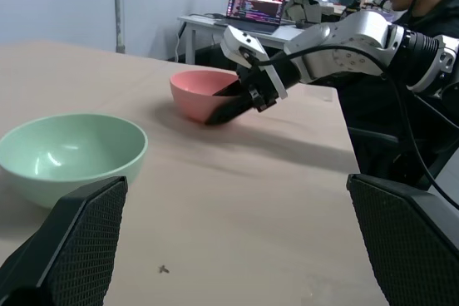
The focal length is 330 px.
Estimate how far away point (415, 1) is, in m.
0.888
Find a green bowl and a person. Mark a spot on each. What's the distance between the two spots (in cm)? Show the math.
Green bowl: pixel (71, 154), depth ~ 35.5 cm
Person: pixel (423, 7), depth ~ 89.3 cm
Offset across the image ~ 85.1 cm
Depth offset = 89.3 - 35.5 = 53.8 cm
Total distance = sqrt(offset across the image**2 + depth offset**2) = sqrt(85.1**2 + 53.8**2) = 100.7 cm
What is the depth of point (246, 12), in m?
1.614
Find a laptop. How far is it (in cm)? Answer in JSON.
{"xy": [257, 0], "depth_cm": 156.1}
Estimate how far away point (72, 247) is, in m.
0.065
